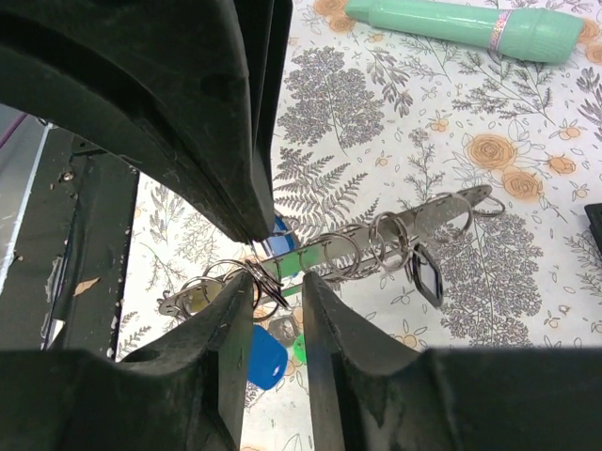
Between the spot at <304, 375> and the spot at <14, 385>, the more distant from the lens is the spot at <304, 375>.
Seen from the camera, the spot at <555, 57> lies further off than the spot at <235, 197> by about 275mm.
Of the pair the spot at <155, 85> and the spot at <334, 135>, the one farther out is the spot at <334, 135>.
